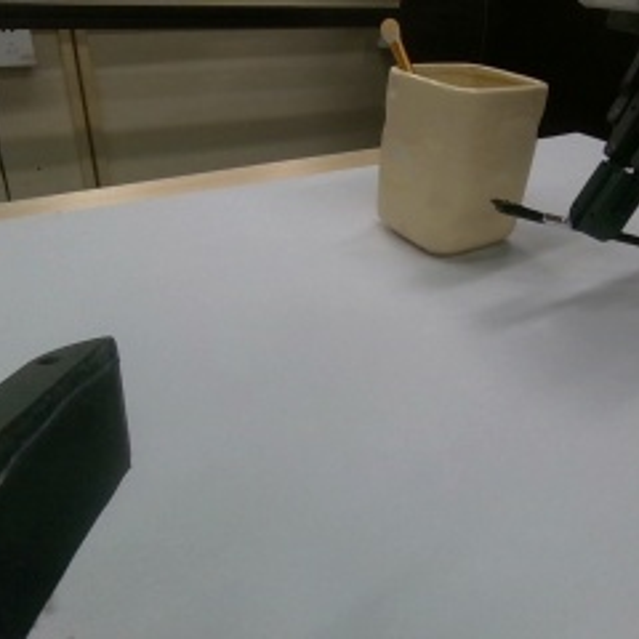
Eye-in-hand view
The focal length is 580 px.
**Would you mind estimating how wide the cup at (459, 153) is? Measure in m. Tell me briefly.**
0.100 m, roughly.

